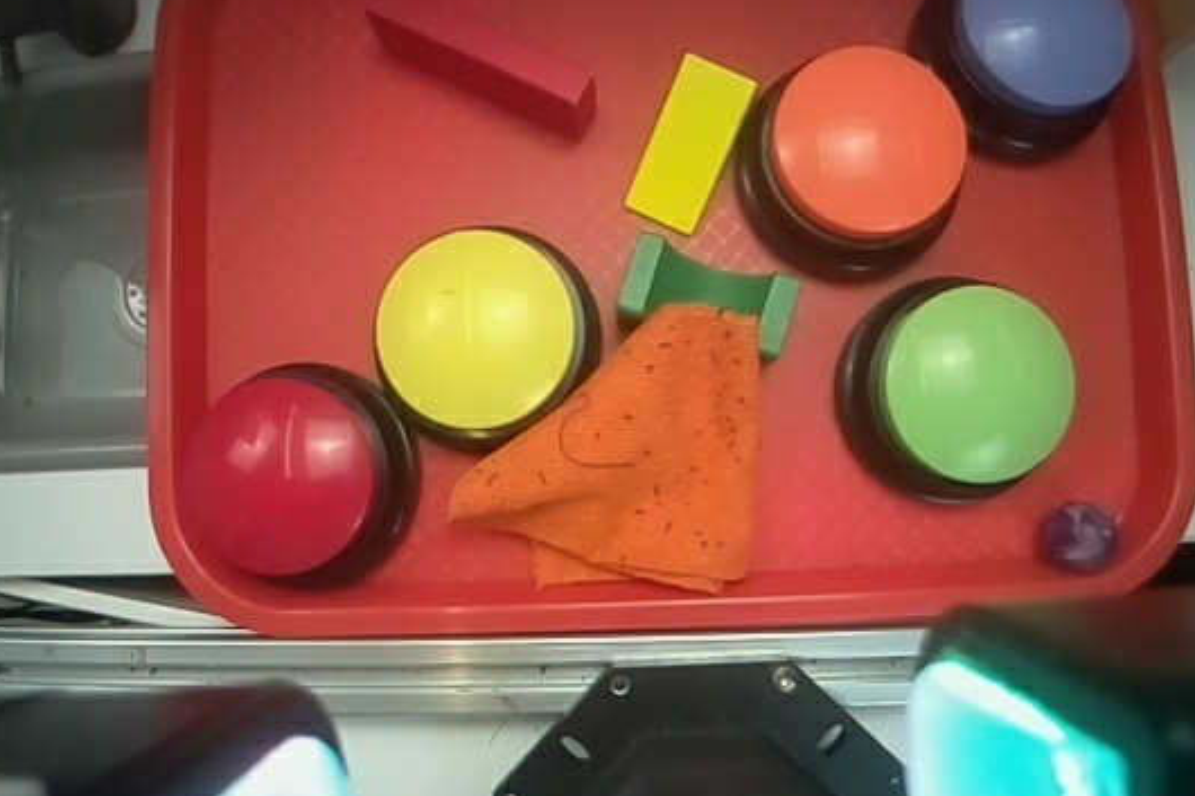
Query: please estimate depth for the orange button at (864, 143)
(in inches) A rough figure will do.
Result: 10
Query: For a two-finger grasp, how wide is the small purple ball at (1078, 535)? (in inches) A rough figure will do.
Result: 1
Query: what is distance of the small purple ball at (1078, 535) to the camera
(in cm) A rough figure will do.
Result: 28
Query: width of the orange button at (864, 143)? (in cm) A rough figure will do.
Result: 7
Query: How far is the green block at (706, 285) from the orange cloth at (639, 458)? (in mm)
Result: 69
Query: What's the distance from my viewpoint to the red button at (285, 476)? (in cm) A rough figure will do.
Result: 26
